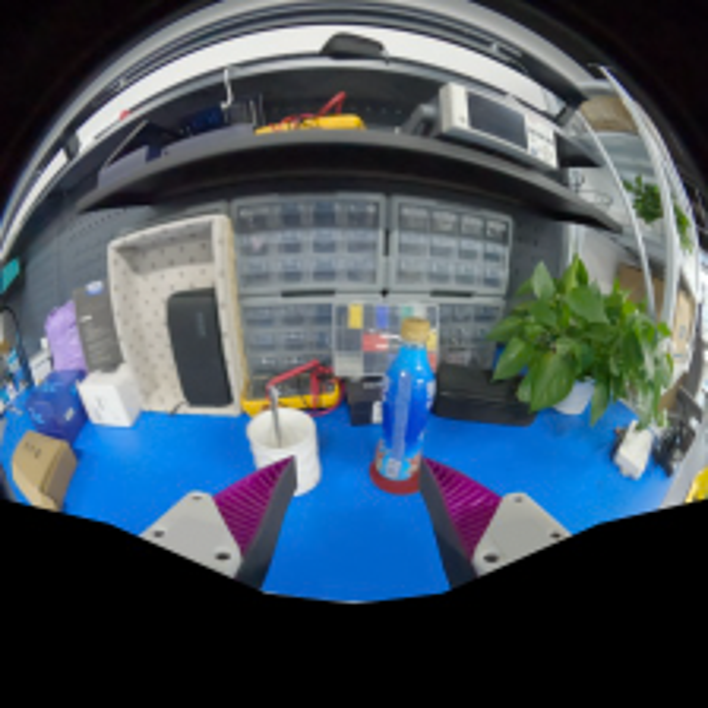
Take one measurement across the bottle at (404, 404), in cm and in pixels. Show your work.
Physical size: about 5.0 cm
Endpoints: (384, 401), (427, 408)
Size in pixels = sqrt((427 - 384)^2 + (408 - 401)^2) = 44 px
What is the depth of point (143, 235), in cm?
31.6
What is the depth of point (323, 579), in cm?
21.2
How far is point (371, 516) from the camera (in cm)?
29.4
